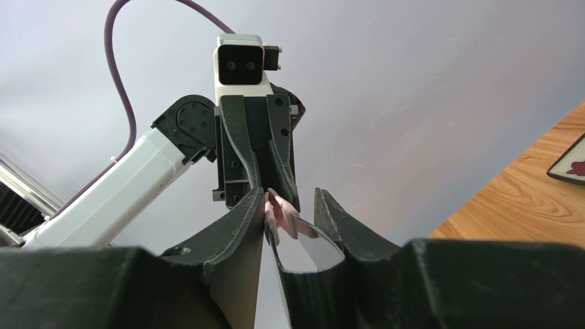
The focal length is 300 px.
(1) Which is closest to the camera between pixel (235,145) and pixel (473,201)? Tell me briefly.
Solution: Of the two, pixel (235,145) and pixel (473,201), the one nearest the camera is pixel (235,145).
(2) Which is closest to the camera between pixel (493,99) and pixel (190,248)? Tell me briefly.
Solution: Between pixel (493,99) and pixel (190,248), the one that comes first in depth is pixel (190,248).
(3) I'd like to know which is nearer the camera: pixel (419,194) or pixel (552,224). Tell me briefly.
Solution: Comparing pixel (419,194) with pixel (552,224), the nearer to the camera is pixel (552,224).
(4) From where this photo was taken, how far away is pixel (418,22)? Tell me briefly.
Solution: From the lens, pixel (418,22) is about 526 millimeters away.
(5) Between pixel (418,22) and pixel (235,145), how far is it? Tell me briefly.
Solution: Straight-line distance, pixel (235,145) to pixel (418,22): 469 millimeters.
